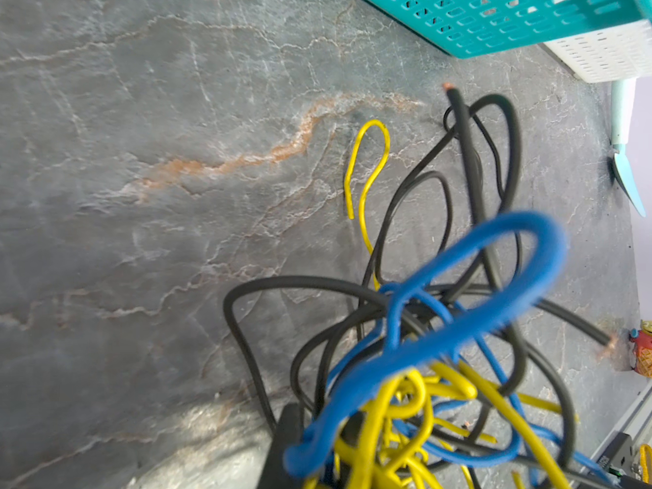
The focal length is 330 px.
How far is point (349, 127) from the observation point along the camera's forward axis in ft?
0.568

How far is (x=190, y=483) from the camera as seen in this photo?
0.118 m

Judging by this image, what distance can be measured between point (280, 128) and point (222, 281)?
6.8 centimetres

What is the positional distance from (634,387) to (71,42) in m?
0.668

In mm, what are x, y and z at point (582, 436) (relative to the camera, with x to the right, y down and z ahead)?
(258, 181, 347)

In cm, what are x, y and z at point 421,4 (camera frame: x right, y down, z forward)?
(5.1, -12.0, 17.6)

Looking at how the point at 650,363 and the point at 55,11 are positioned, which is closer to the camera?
the point at 55,11

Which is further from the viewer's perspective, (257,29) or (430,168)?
(430,168)

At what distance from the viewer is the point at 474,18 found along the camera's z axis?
182 millimetres

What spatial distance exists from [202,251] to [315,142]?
0.073 m

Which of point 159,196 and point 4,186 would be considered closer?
point 4,186

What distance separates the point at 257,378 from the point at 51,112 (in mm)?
112

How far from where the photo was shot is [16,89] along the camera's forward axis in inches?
3.68

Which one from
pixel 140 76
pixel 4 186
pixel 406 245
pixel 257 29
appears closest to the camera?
pixel 4 186

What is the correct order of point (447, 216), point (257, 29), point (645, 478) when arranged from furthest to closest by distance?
point (645, 478) → point (447, 216) → point (257, 29)

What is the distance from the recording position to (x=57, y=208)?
0.098 metres

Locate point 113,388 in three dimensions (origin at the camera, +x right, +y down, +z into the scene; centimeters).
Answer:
(-6.9, 4.3, 10.5)

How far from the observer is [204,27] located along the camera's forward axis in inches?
5.08

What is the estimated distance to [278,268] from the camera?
0.144 metres

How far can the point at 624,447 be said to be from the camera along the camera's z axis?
0.403 meters

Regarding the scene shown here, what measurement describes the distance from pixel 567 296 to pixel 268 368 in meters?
0.333

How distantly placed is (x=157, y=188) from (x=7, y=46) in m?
0.054

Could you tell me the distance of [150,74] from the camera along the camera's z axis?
116mm
